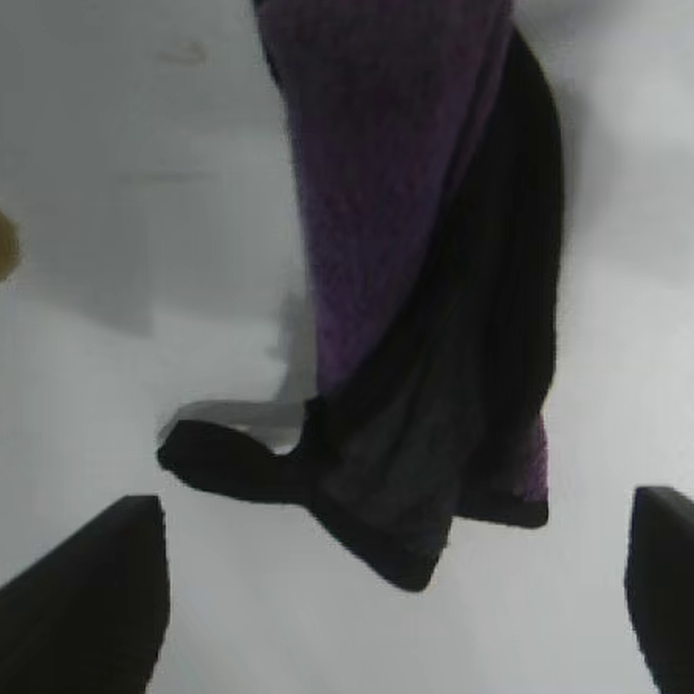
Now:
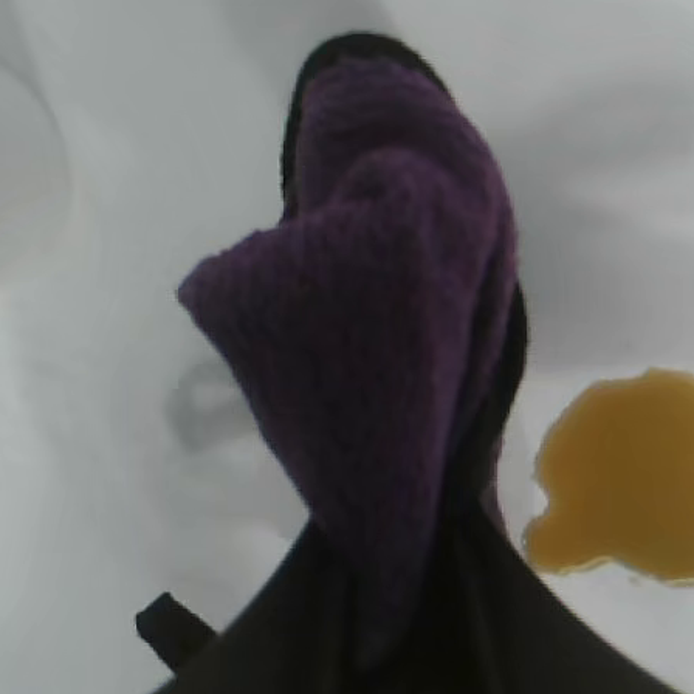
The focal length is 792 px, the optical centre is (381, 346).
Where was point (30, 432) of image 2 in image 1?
out of view
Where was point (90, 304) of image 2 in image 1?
out of view
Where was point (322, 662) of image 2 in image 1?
on the gripper
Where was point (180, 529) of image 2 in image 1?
out of view
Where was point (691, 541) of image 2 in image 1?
out of view
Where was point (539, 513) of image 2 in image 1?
out of view
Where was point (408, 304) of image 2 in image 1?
moved
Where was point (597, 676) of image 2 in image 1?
on the gripper
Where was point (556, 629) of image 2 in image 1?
on the gripper
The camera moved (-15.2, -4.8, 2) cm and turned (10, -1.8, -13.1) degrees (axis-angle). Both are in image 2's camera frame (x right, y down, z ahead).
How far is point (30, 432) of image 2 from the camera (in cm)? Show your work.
Same point in image 1: out of view, so can't triangulate
Depth by eye ≈ 21.0 cm
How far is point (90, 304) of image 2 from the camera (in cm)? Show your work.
Same point in image 1: out of view, so can't triangulate
Depth by eye ≈ 19.6 cm
